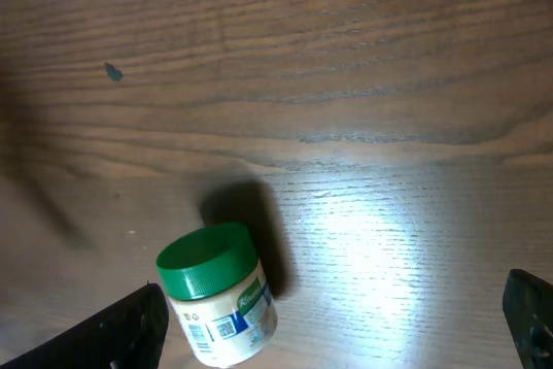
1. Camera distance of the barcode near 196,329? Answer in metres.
That's 0.218 m.
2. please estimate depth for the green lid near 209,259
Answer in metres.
I'd say 0.211 m.
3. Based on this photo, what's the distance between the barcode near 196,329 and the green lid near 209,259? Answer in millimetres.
My estimate is 50 mm.
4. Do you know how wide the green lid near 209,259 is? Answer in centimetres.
5.9 cm wide.
